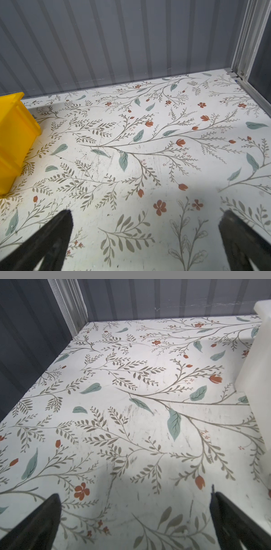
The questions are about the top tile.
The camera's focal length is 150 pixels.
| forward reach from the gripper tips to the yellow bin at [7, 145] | 0.144 m |
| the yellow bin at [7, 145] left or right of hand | Left |
